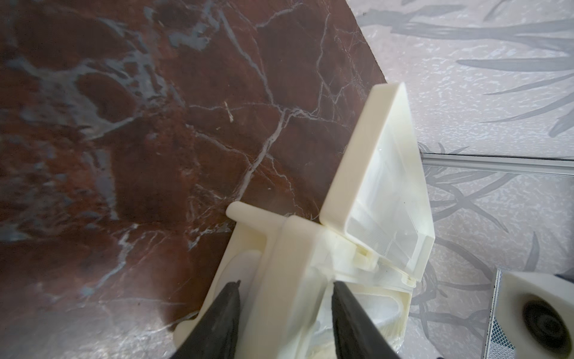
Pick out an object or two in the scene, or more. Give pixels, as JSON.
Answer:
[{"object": "dispenser box", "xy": [279, 249]}]

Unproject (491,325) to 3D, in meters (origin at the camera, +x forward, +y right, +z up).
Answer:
(0.478, 0.492, -0.328)

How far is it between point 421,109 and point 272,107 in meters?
0.422

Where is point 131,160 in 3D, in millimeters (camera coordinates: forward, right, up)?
(96, -74, 8)

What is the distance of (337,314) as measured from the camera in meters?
0.086

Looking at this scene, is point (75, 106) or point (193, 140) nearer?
point (75, 106)

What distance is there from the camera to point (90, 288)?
3.58 inches

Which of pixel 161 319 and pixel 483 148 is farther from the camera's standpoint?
pixel 483 148

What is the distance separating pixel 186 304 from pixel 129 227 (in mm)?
60

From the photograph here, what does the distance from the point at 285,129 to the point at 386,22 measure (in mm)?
209

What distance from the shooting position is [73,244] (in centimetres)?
8.5

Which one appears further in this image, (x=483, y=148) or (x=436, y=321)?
(x=436, y=321)

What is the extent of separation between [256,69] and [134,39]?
70mm

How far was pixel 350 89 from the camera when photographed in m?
0.243

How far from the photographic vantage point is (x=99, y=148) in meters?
0.087

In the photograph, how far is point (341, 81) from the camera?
22.7 cm

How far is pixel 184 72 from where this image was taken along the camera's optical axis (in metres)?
0.108

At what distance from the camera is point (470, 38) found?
253 mm
